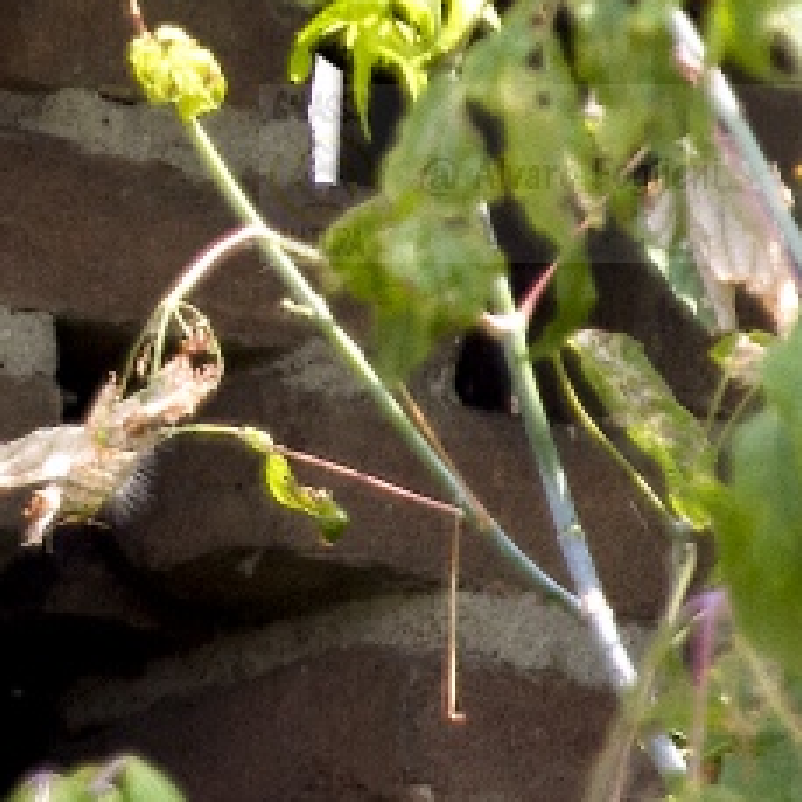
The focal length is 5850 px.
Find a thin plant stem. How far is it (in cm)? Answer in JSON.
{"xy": [544, 432], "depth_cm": 178.8}
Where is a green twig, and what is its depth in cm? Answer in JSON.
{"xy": [365, 369], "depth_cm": 176.1}
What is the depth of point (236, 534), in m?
2.301
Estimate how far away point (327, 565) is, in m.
2.295
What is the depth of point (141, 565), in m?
2.362
